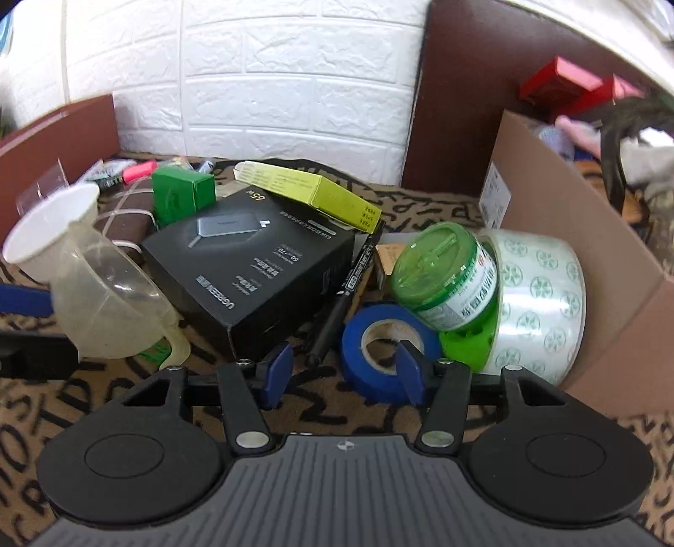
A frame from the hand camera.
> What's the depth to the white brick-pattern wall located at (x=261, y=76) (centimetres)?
Around 32.8 centimetres
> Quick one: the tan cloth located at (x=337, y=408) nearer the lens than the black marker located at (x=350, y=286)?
Yes
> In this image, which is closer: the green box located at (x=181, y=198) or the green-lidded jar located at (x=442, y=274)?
The green-lidded jar
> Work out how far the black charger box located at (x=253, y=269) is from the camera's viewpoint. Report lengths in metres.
Around 0.162 metres
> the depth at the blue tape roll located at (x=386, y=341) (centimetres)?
Around 17.7 centimetres
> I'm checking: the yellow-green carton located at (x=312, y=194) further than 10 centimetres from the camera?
Yes
